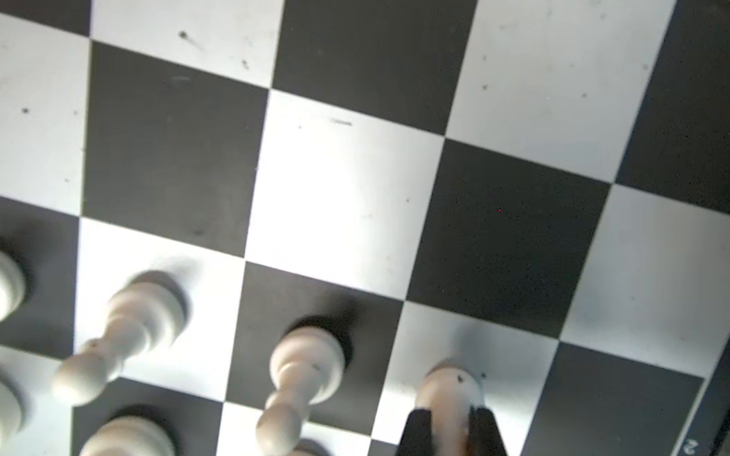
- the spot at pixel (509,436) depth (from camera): 4 in
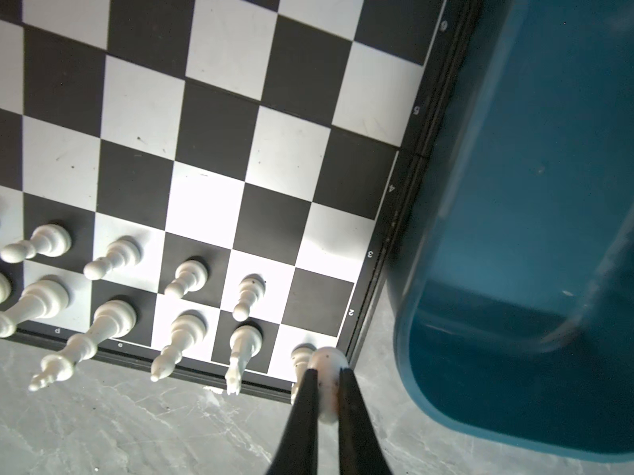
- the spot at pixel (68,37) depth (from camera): 5 in
